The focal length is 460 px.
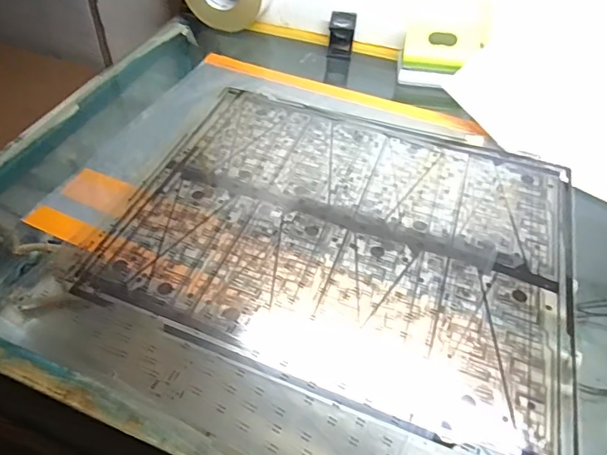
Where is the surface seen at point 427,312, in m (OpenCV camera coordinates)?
(0.105, 0.073, 0.409)

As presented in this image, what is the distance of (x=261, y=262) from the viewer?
0.433 m

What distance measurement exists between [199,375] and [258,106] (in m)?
0.375

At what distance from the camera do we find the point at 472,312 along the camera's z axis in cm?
41.3

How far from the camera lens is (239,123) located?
581 millimetres

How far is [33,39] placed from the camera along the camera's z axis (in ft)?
3.513

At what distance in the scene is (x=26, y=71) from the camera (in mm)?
1070

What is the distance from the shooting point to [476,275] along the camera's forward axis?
1.446 feet

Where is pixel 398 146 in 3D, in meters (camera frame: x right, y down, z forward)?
(0.113, -0.098, 0.568)

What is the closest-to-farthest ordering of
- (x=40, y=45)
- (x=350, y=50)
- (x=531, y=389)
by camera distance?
(x=531, y=389) → (x=350, y=50) → (x=40, y=45)

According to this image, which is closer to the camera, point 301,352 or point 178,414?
point 178,414

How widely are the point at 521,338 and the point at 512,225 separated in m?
0.135

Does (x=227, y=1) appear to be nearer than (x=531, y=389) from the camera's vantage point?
No

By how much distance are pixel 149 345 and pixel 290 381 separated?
0.382 ft

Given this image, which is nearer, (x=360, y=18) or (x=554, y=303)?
(x=554, y=303)

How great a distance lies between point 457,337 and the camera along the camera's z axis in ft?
1.293

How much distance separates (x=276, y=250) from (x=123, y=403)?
187mm

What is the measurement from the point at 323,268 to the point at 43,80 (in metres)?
1.019

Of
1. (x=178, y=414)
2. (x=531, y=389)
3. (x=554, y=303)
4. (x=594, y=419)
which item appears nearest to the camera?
(x=178, y=414)

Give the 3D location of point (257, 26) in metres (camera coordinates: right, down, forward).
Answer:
(-0.075, -0.323, 0.741)

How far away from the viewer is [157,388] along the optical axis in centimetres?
34.5

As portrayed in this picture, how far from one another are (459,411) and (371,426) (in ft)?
0.221

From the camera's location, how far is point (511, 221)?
49.3 centimetres
